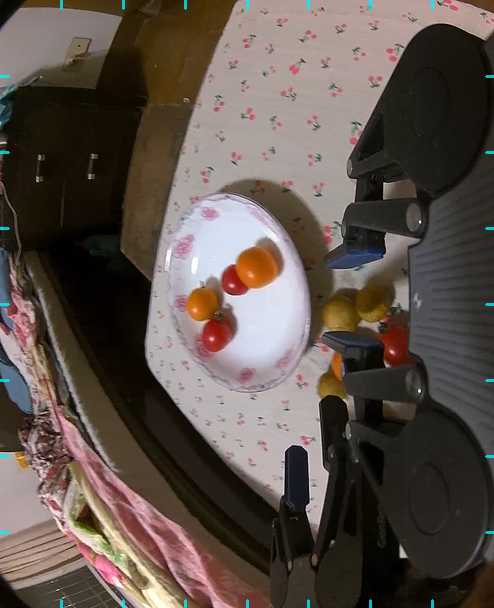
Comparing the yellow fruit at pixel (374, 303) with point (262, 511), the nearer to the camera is the yellow fruit at pixel (374, 303).
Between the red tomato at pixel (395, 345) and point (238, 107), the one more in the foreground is the red tomato at pixel (395, 345).
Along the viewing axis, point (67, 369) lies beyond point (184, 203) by 5 inches.
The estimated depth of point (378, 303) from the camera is 7 inches.
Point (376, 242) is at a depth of 4 inches.
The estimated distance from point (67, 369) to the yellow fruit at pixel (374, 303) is 21 inches.
